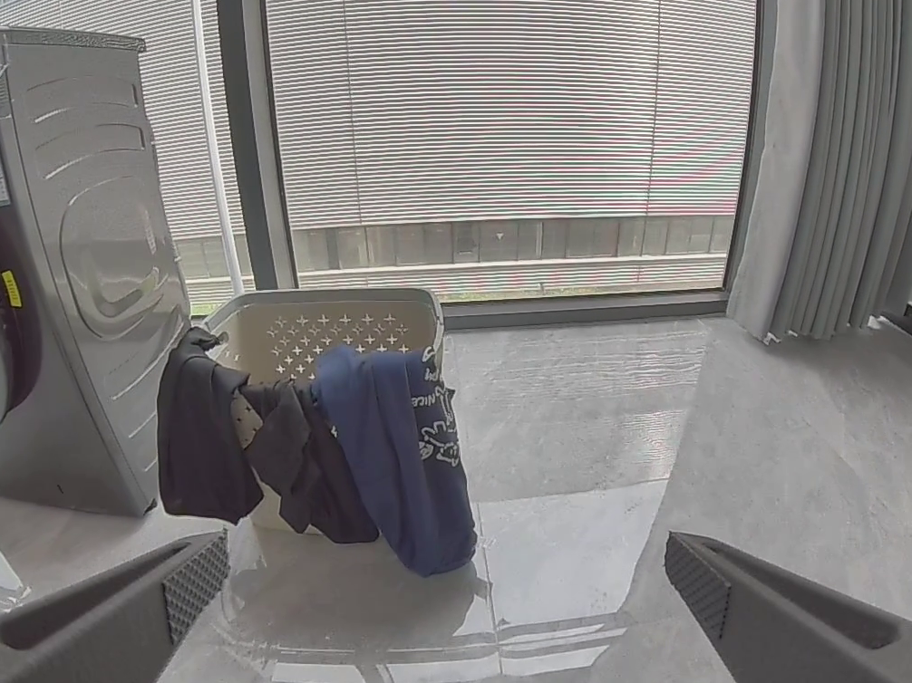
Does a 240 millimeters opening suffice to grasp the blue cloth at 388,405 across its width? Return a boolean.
true

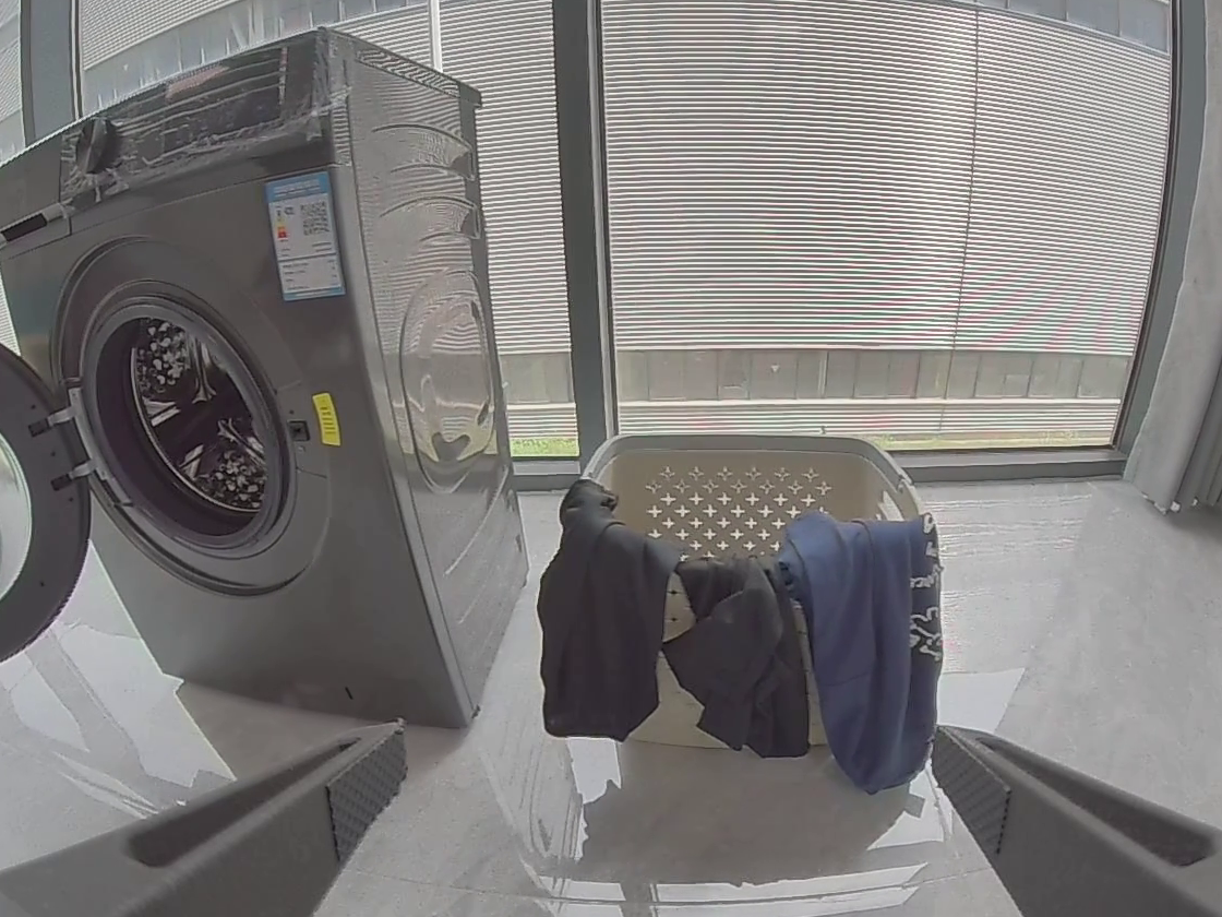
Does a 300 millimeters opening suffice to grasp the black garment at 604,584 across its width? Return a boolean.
true

